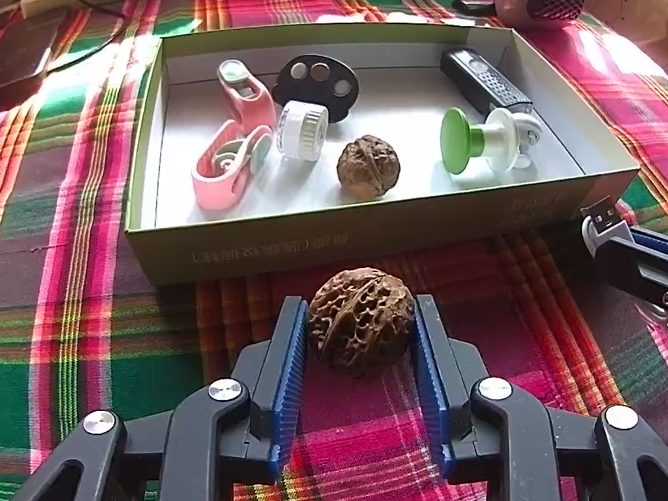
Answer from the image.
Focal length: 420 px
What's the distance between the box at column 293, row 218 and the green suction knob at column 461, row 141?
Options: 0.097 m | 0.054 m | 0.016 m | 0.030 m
0.097 m
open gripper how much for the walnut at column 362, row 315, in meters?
0.029 m
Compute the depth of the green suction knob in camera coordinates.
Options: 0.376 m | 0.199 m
0.199 m
